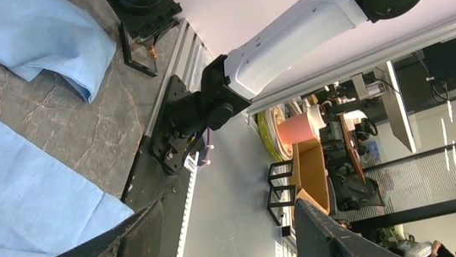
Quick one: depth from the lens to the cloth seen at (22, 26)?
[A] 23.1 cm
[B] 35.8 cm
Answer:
B
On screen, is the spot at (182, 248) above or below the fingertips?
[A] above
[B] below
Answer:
B
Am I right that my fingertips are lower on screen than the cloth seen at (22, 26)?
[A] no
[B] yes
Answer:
B
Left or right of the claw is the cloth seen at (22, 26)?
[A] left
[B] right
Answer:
A
